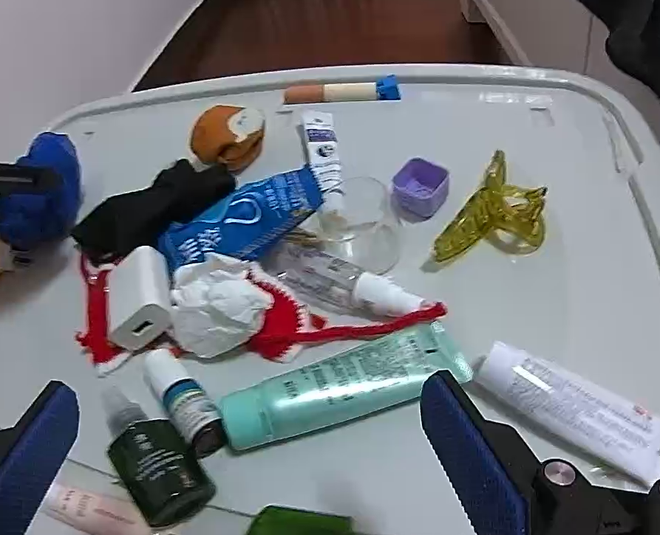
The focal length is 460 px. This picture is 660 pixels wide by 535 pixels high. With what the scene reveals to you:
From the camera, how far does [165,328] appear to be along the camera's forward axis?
244 millimetres

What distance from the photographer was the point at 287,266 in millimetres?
269

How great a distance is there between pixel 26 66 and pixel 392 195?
2.660 feet

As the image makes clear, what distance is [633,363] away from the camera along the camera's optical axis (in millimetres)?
206

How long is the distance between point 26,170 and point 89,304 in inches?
3.96

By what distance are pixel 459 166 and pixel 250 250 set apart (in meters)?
0.164

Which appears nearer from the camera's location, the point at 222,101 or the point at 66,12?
the point at 222,101

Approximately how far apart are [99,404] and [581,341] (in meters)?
0.276

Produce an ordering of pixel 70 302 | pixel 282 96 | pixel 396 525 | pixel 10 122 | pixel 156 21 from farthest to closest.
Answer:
pixel 156 21 > pixel 10 122 > pixel 282 96 > pixel 70 302 > pixel 396 525

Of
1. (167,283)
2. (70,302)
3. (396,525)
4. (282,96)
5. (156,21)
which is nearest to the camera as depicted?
(396,525)

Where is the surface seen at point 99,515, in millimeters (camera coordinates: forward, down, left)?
(181, 127, 110)

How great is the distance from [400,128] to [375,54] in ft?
3.331

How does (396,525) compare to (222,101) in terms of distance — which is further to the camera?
(222,101)

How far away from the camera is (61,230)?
12.91 inches

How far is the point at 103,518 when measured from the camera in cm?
18.1

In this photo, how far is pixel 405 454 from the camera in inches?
7.88

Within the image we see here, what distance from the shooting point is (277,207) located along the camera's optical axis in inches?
10.10

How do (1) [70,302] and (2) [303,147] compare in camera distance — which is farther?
(2) [303,147]

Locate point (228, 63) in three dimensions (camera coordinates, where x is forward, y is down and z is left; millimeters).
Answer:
(1322, -653, 305)

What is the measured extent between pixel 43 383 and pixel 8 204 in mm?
159

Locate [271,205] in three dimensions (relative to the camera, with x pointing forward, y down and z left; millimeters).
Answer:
(257, -36, 33)

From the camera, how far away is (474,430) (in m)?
0.094

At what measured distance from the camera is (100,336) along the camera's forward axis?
254 millimetres
